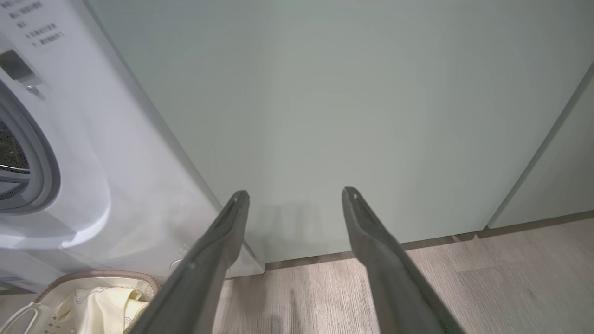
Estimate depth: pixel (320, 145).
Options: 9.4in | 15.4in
9.4in
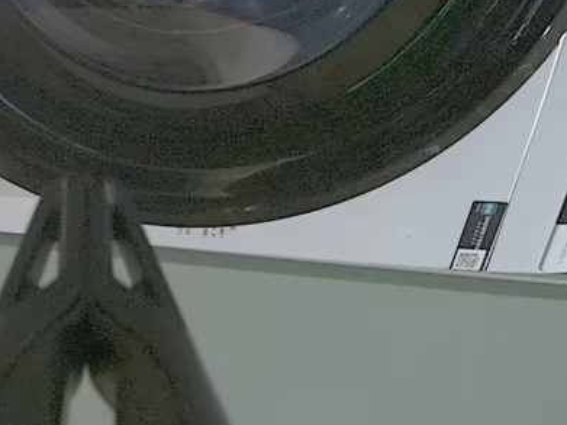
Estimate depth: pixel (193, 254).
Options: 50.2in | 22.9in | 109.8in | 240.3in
22.9in
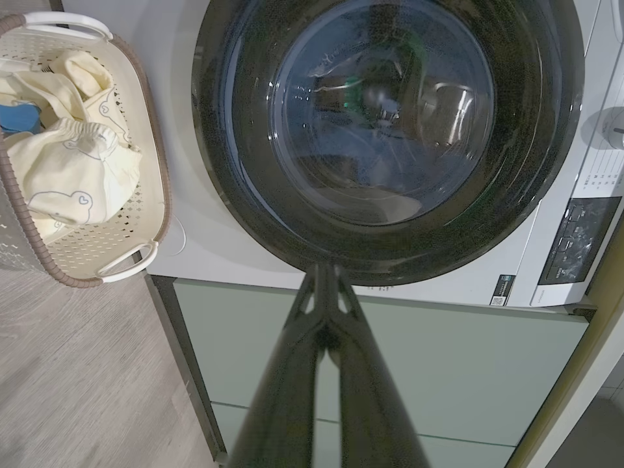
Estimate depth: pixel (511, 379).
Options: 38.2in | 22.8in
22.8in
